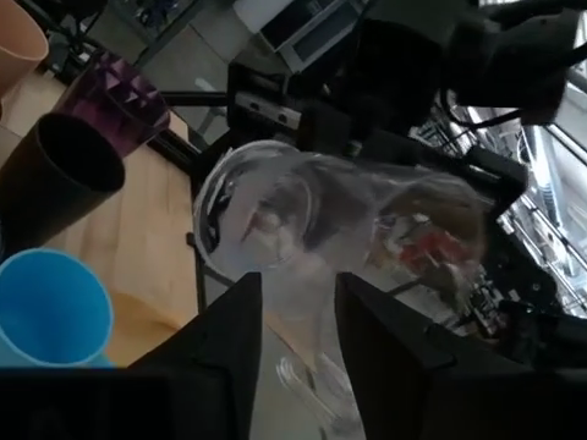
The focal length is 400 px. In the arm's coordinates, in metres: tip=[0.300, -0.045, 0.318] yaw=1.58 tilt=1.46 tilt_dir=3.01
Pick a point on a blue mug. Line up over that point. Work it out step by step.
Blue mug: pixel (34, 323)
Spot straight below the gripper: below the image
Gap right in the image: about -0.009 m
Gap up in the image: about 0.144 m
Image right, in the arm's axes = (cos(yaw), sin(yaw)) = (cos(1.58), sin(1.58)) = (-0.009, 1.000)
Image up, in the arm's axes = (-sin(yaw), cos(yaw)) = (-1.000, -0.009)
Move = gap right * image right + gap up * image up = -0.009 * (-0.009, 1.000) + 0.144 * (-1.000, -0.009) = (-0.144, -0.010) m
Goal = tip + move = (0.300, -0.045) + (-0.144, -0.010) = (0.156, -0.055) m
Length of the move = sqrt((-0.144)^2 + (-0.010)^2) = 0.144 m
Lined up before moving (within 0.02 m)? 0.144 >= 0.02, so no
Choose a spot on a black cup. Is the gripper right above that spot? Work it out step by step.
Black cup: pixel (61, 175)
Spot straight below the gripper: below the image
Gap right in the image: about -0.070 m
Gap up in the image: about 0.172 m
Image right, in the arm's axes = (cos(yaw), sin(yaw)) = (cos(1.58), sin(1.58)) = (-0.009, 1.000)
Image up, in the arm's axes = (-sin(yaw), cos(yaw)) = (-1.000, -0.009)
Move = gap right * image right + gap up * image up = -0.070 * (-0.009, 1.000) + 0.172 * (-1.000, -0.009) = (-0.171, -0.072) m
Goal = tip + move = (0.300, -0.045) + (-0.171, -0.072) = (0.129, -0.117) m
Length of the move = sqrt((-0.171)^2 + (-0.072)^2) = 0.186 m
Lined up (within 0.02 m)? 0.186 >= 0.02, so no
